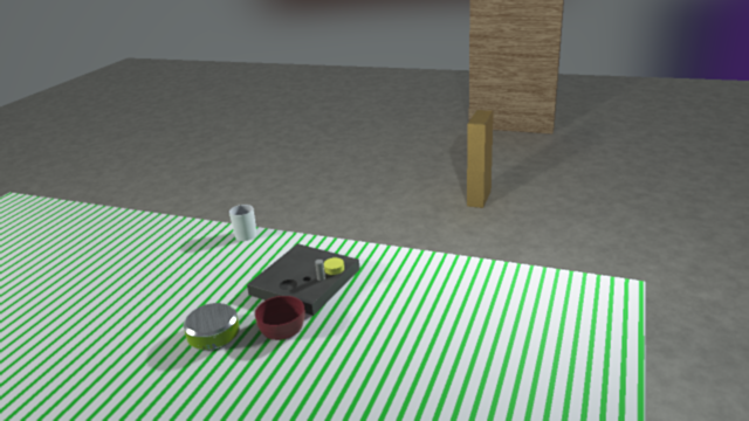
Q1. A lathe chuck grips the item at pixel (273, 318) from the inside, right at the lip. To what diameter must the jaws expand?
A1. 7.6cm

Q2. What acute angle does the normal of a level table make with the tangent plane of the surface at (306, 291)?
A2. 90°

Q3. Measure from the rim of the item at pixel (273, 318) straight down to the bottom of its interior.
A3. 3.0cm

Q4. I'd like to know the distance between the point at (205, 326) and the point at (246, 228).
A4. 32.1cm

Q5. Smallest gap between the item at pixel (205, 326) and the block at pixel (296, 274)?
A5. 6.8cm

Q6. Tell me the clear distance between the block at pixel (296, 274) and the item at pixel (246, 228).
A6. 12.1cm

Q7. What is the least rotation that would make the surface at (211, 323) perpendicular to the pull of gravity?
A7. 0°

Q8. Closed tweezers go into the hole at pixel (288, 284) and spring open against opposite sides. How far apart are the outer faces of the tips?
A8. 3.3cm

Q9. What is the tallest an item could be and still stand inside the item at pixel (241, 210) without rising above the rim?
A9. 5.4cm

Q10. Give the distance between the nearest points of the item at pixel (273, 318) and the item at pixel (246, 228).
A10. 26.4cm

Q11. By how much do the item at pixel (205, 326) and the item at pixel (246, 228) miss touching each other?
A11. 25.2cm

